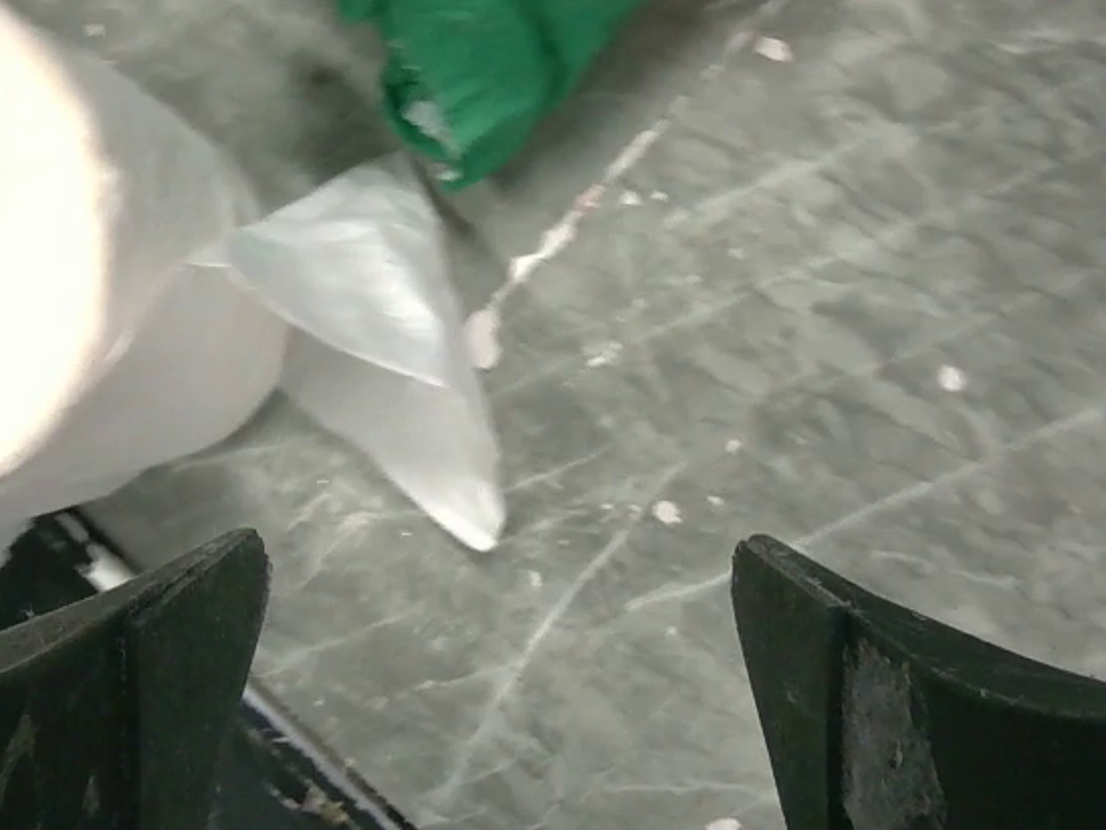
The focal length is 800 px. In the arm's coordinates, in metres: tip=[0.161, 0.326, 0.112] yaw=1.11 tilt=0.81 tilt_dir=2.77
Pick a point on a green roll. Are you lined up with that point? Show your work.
Green roll: pixel (489, 47)
Spot straight below the gripper: (548, 481)
Offset right in the image ≈ -0.010 m
Offset up in the image ≈ 0.106 m
Image right, in the arm's axes = (cos(yaw), sin(yaw)) = (cos(1.11), sin(1.11)) = (0.445, 0.896)
Image up, in the arm's axes = (-sin(yaw), cos(yaw)) = (-0.896, 0.445)
Move = offset right × image right + offset up × image up = -0.010 × (0.445, 0.896) + 0.106 × (-0.896, 0.445) = (-0.099, 0.038) m
New position = tip + move = (0.161, 0.326) + (-0.099, 0.038) = (0.062, 0.364) m
Length of the move = √((-0.099)² + 0.038²) = 0.106 m
Lined up (within 0.02 m)? 0.106 ≥ 0.02, so no
